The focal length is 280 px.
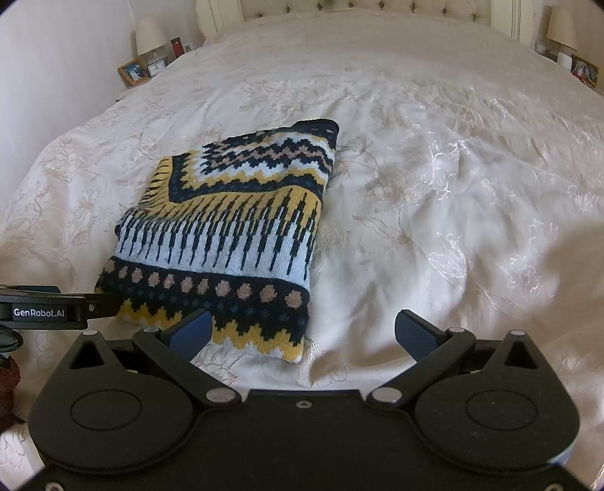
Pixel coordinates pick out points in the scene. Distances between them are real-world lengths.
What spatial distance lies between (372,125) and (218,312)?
30.6cm

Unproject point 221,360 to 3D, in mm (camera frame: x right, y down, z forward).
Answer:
(-60, 75, 179)

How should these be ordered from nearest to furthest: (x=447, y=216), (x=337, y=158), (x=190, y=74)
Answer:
1. (x=447, y=216)
2. (x=337, y=158)
3. (x=190, y=74)

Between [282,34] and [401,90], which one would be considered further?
[282,34]

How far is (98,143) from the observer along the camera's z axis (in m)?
0.464

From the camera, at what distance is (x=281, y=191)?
0.733ft

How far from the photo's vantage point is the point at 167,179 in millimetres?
289

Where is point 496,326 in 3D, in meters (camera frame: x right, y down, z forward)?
(0.137, 0.054, 0.165)

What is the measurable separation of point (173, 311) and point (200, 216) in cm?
8.0

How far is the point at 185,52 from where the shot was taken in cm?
110.8

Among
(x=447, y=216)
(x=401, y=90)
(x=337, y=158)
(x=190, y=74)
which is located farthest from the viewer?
(x=190, y=74)

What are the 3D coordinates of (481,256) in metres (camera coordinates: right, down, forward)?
(0.144, 0.003, 0.201)

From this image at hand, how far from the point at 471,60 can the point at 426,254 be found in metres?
0.690

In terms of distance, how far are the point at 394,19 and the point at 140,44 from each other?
127.1cm

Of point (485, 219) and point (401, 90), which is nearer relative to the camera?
point (485, 219)

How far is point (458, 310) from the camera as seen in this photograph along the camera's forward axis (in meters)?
0.179

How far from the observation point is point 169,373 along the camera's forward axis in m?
0.062

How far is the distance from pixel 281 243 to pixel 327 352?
0.267 feet

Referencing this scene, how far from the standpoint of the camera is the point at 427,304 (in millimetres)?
184

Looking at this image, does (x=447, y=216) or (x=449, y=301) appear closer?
(x=449, y=301)

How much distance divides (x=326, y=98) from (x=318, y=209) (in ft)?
0.997

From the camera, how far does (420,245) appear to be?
0.213 m

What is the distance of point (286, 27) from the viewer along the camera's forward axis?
87.2 cm
